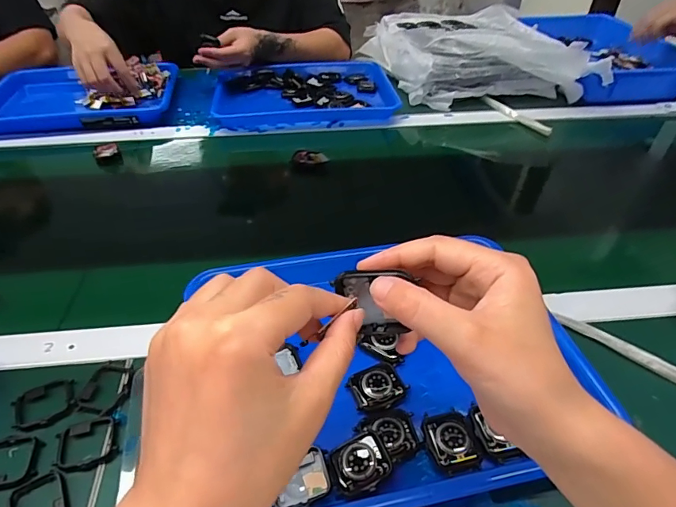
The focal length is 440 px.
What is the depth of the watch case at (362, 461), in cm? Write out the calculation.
Edges: (335, 481), (386, 450)
Physical size ~ 4.2 cm
Apparent size = sqrt((386 - 335)**2 + (481 - 450)**2) = 60 px
Distance = focal length * physical size / apparent size = 440 * 4.2 / 60 = 30.8 cm
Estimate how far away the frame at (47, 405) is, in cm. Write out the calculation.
Edges: (13, 413), (74, 398)
Physical size ~ 5.3 cm
Apparent size = sqrt((74 - 13)**2 + (413 - 398)**2) = 63 px
Distance = focal length * physical size / apparent size = 440 * 5.3 / 63 = 37.0 cm
